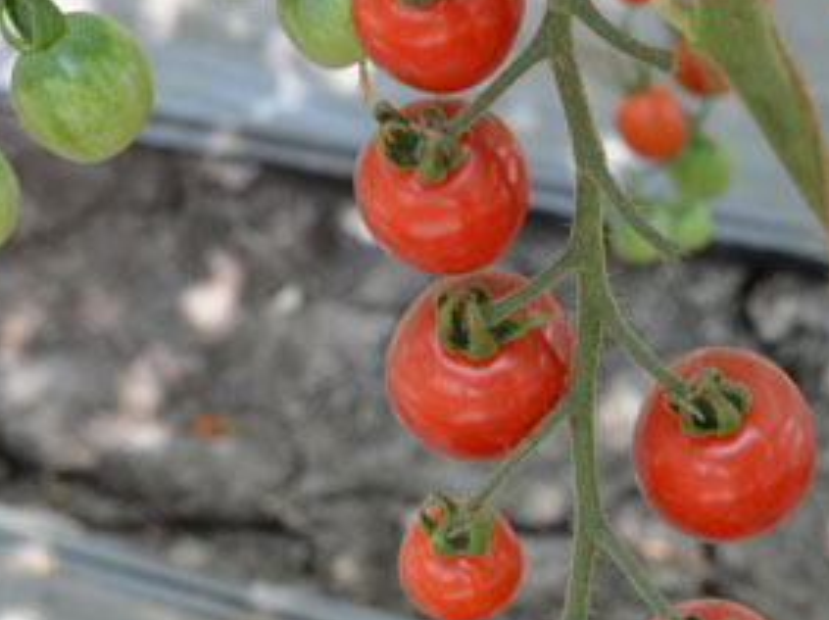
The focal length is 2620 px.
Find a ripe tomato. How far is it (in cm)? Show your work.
Location: (727, 459)
Edges: (662, 515), (795, 386)
Size in pixels = √((795 − 662)² + (515 − 386)²) = 185 px
Actual size ≈ 3.0 cm
Depth = focal length × actual size ÷ size in pixels = 2620 × 3.0 ÷ 185 = 42.5 cm
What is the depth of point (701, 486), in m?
0.419
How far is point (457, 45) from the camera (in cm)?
38.4
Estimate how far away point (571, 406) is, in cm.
41.1
